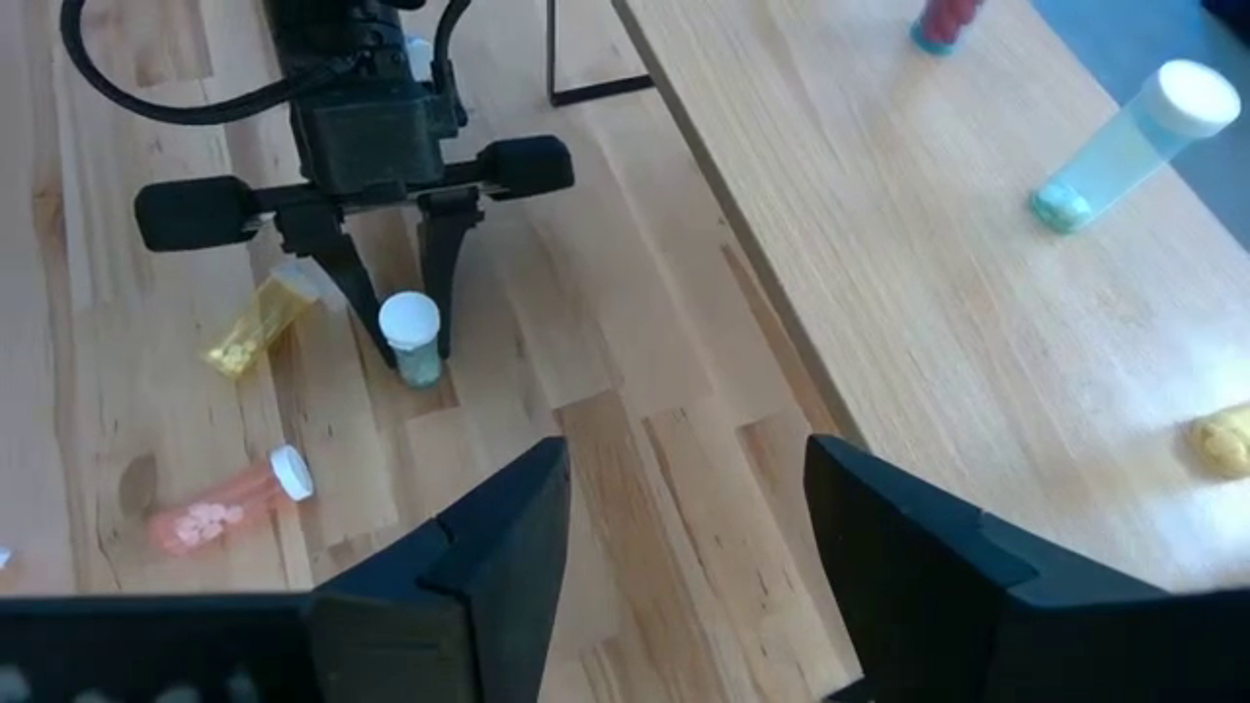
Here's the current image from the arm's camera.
What is the position of the pink bottle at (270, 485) expressed in the camera frame? Axes: x right, y up, z backward. Answer in centimetres.

-17.9, -6.5, -30.4

